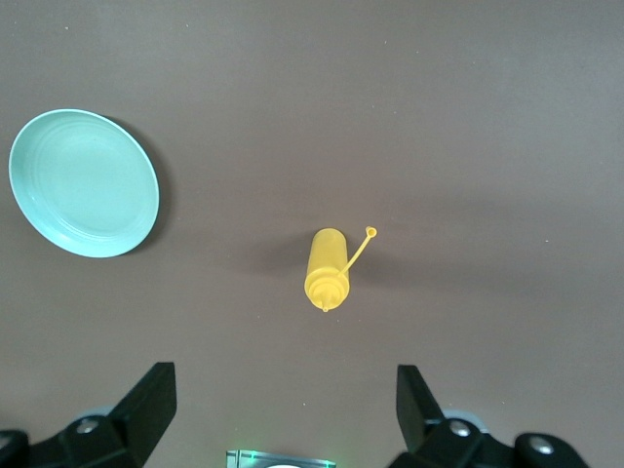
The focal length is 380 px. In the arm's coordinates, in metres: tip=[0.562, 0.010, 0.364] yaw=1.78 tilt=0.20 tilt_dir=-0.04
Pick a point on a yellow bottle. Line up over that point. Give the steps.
Yellow bottle: pixel (326, 285)
Where the gripper would land: (316, 198)
Offset right in the picture ~ 0.014 m
Offset up in the picture ~ -0.057 m
Picture right, in the arm's axes = (cos(yaw), sin(yaw)) = (cos(1.78), sin(1.78)) = (-0.208, 0.978)
Picture up, in the arm's axes = (-sin(yaw), cos(yaw)) = (-0.978, -0.208)
Move = offset right * picture right + offset up * picture up = 0.014 * (-0.208, 0.978) + (-0.057) * (-0.978, -0.208) = (0.053, 0.026) m
Goal = tip + move = (0.562, 0.010) + (0.053, 0.026) = (0.615, 0.036) m
Length of the move = sqrt(0.053**2 + 0.026**2) = 0.059 m
Already lined up (within 0.02 m)? 0.059 >= 0.02, so no
